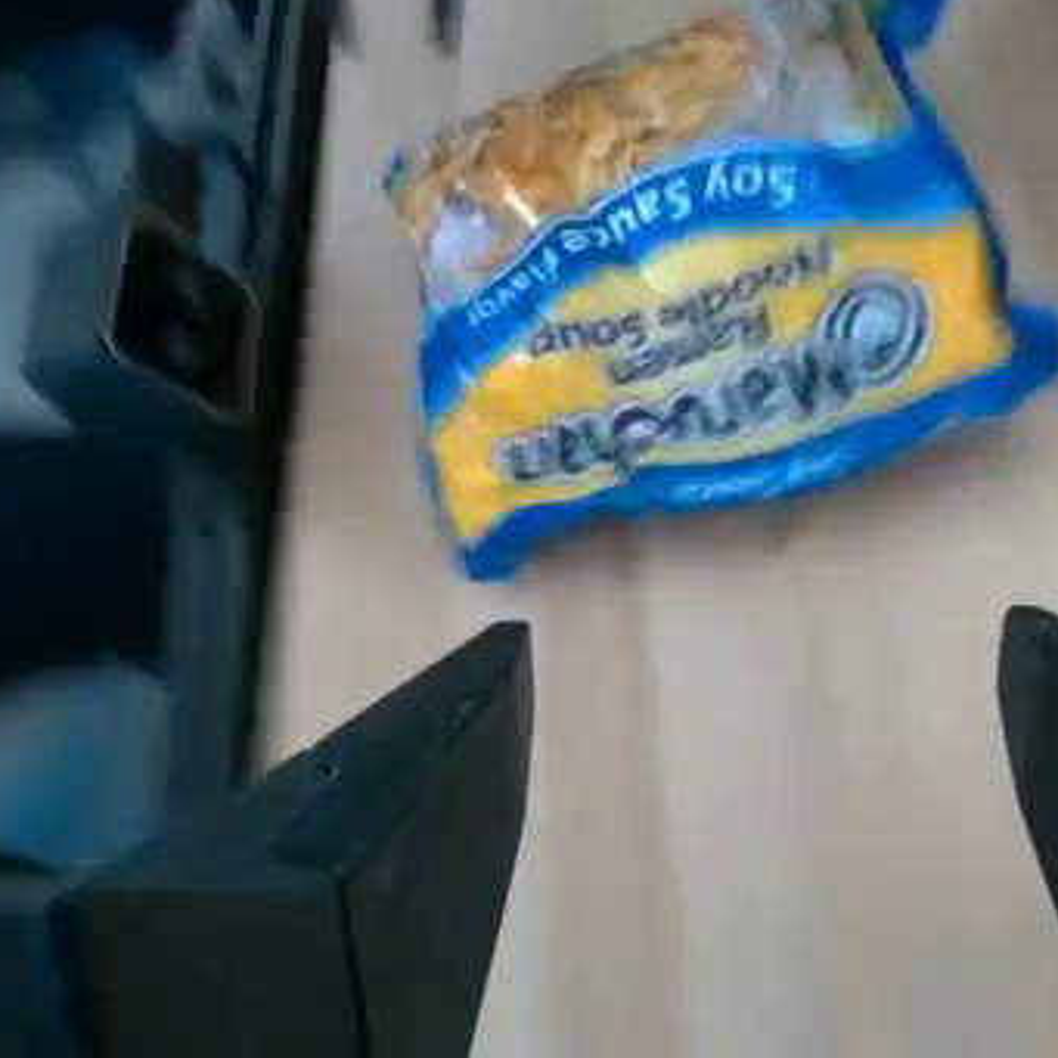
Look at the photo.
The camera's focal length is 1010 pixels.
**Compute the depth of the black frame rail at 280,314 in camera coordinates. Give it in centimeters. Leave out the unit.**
27.8

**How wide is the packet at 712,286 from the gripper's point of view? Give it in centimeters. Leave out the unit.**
11.4

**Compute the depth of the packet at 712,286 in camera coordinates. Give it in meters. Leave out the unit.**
0.188

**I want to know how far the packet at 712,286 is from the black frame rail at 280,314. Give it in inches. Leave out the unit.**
5.8

